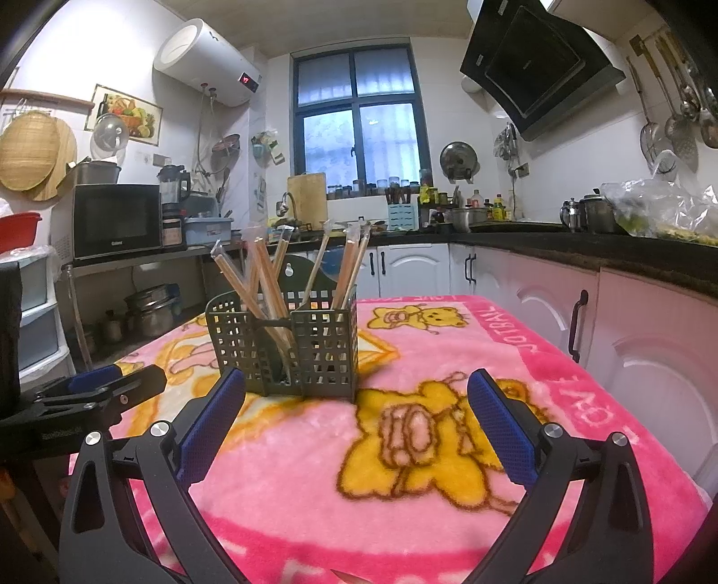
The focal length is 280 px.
Taking point (569, 422) as the reference, point (264, 92) is farther away by 167 cm.
Taking point (140, 308) as the reference, point (409, 191) is farther away by 109 cm.
distance from point (229, 201) to point (140, 308) is roughly 124 cm
The z-distance from the camera to point (199, 280) is 169 cm.
